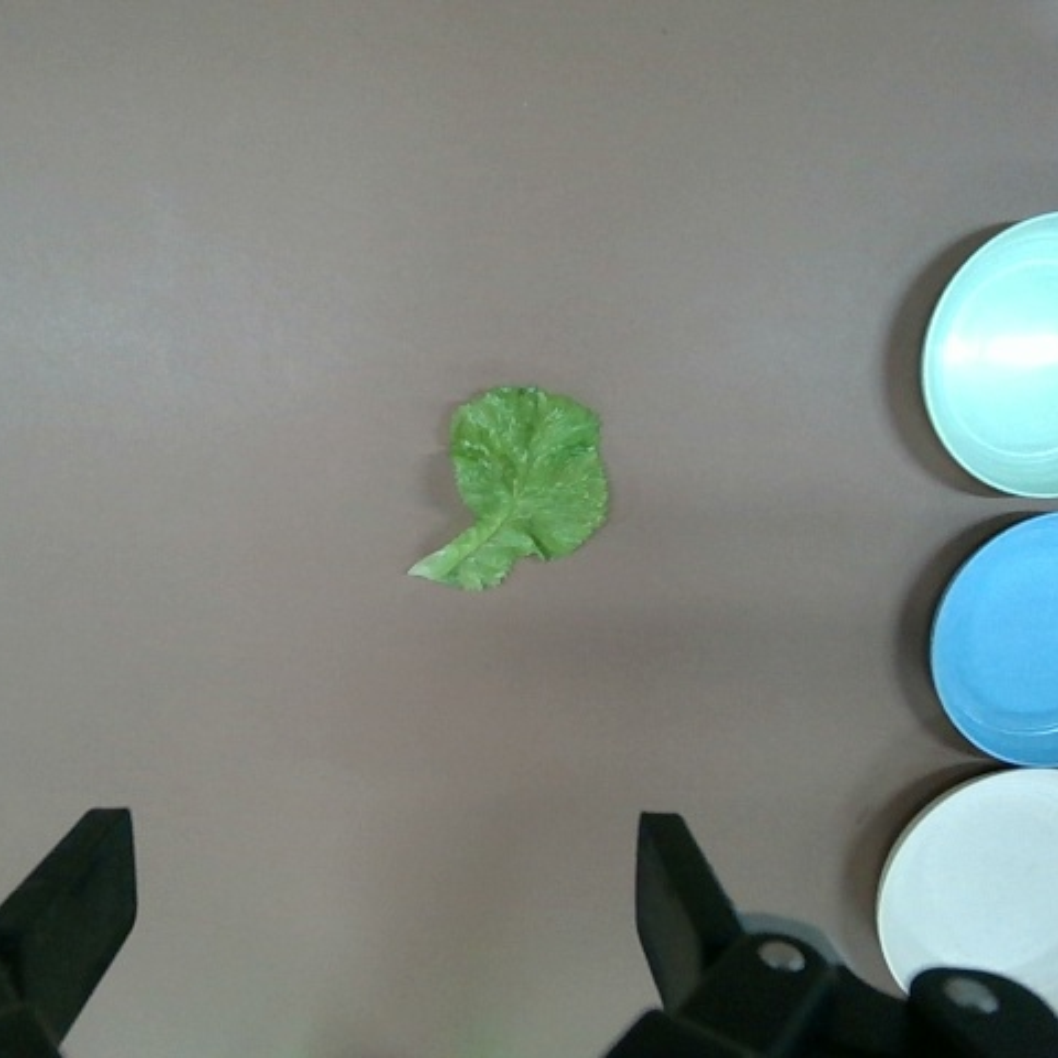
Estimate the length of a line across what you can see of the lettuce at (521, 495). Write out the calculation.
True size ≈ 14.3 cm
Edge pixels: (495, 585), (551, 395)
Apparent size = √((551 − 495)² + (585 − 395)²) = 198 px
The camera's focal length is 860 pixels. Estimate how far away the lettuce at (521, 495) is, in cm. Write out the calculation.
Distance = focal length × true size / apparent size = 860 × 14.3 / 198 = 62.1 cm
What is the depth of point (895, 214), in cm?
60.2
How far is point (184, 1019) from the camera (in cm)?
68.1
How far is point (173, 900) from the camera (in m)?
0.665
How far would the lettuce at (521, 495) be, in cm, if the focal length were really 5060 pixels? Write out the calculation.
Distance = focal length × true size / apparent size = 5060 × 14.3 / 198 = 365.4 cm
